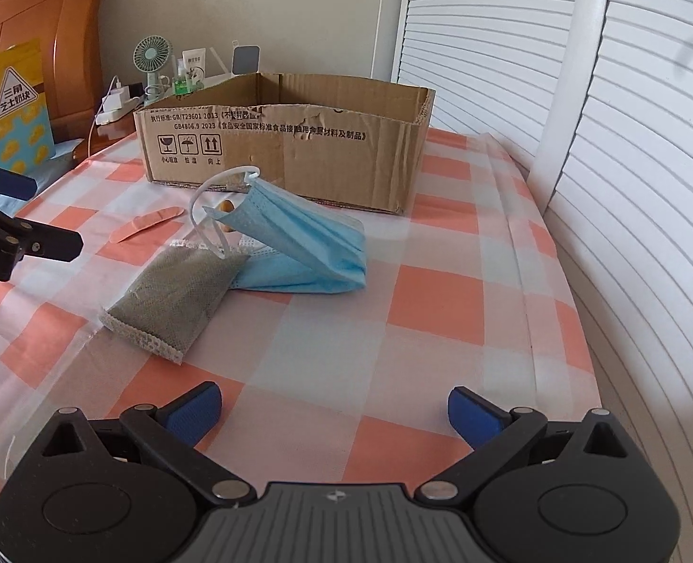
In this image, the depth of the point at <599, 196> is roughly twenty-nine centimetres.
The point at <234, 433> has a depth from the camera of thirteen centimetres.
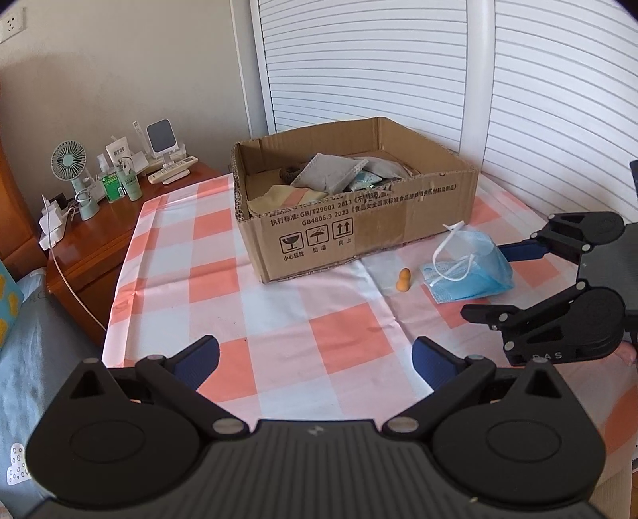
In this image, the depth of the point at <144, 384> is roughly eight centimetres.
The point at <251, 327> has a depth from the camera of twenty-six centimetres.
